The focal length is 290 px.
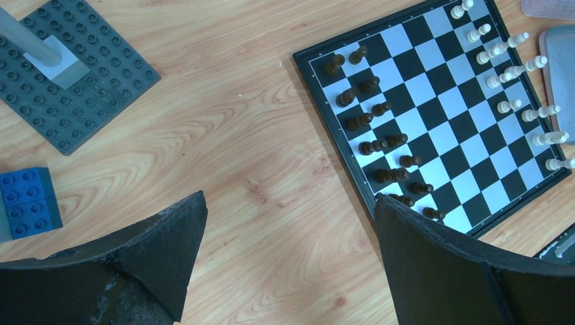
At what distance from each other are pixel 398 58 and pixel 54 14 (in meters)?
0.393

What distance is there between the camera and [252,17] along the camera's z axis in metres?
0.359

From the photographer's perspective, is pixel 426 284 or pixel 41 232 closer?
pixel 426 284

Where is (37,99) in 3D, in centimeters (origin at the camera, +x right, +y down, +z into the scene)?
(-25.7, -6.7, 29.3)

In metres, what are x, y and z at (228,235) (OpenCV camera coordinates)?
(-0.074, 0.080, 0.336)

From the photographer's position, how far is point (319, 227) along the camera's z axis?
0.360 meters

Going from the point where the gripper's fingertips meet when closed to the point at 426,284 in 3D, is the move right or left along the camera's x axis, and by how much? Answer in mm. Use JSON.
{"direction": "right", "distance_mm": 44}

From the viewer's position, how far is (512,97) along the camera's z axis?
41.4cm

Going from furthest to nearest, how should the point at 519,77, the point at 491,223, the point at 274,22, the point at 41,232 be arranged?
1. the point at 519,77
2. the point at 491,223
3. the point at 274,22
4. the point at 41,232

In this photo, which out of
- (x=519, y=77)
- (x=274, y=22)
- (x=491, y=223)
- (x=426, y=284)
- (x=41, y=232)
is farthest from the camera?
(x=519, y=77)

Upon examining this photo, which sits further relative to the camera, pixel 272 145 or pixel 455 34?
pixel 455 34

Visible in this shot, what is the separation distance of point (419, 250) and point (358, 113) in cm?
28.0

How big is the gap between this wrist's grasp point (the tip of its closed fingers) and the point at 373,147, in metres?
0.204

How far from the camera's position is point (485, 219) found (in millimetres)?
391

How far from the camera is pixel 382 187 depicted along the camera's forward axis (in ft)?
1.184

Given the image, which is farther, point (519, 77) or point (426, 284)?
point (519, 77)

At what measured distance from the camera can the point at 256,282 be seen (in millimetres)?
339

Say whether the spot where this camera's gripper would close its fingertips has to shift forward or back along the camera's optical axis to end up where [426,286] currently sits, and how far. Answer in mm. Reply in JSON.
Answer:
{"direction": "back", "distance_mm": 56}

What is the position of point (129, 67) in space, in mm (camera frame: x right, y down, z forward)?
(-178, -107, 316)

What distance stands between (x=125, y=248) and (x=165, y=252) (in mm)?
23

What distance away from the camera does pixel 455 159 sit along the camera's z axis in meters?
0.386

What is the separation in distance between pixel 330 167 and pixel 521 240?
0.315 meters

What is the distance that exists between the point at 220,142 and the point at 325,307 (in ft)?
0.775

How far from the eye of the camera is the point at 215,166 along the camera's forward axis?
1.107 ft

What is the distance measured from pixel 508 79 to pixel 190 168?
1.376 feet

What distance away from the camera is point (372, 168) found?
359 mm

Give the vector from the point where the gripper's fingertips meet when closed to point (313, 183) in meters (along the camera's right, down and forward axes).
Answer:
(0.027, 0.005, 0.213)
